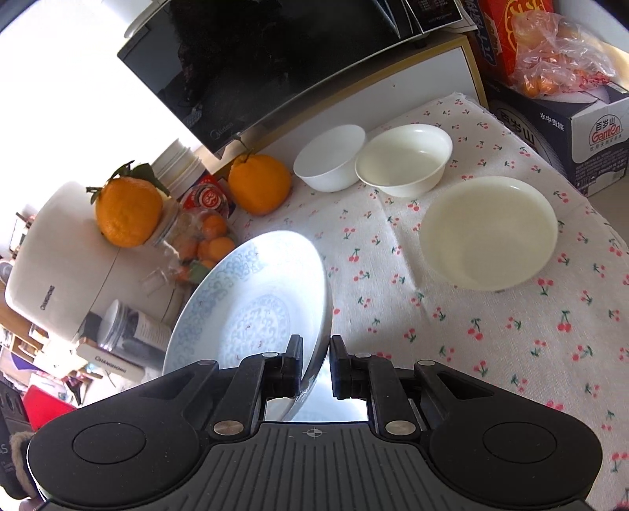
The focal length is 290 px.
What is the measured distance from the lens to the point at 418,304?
0.239m

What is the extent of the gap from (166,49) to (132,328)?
0.376m

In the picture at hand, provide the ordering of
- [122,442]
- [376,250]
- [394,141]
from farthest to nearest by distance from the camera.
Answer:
[394,141] > [376,250] > [122,442]

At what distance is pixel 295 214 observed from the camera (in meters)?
0.406

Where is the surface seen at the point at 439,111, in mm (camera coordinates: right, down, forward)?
(185, -238, 362)

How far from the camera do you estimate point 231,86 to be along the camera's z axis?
0.333 m

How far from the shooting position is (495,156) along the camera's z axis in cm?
26.7

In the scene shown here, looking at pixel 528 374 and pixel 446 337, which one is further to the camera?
pixel 446 337

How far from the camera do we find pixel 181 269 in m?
0.390

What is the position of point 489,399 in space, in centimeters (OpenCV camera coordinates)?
(4.5, 3.3, 6.1)

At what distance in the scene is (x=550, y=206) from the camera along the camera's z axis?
165 millimetres

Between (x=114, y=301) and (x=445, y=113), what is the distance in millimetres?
541

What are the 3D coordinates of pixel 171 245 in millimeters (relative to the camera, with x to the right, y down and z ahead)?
(-197, -36, 368)

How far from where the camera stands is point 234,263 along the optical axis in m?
0.216

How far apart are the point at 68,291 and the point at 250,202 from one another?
306mm

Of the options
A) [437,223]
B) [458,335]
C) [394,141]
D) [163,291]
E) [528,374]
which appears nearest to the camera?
[528,374]

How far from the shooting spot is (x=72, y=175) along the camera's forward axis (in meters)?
0.430

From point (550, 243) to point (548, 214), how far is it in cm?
2.7

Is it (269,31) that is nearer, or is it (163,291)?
(269,31)

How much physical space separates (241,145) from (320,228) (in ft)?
0.792

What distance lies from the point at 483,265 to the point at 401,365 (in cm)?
10.9

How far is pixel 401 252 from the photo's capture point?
0.278m

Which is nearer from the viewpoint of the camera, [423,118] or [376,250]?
[376,250]
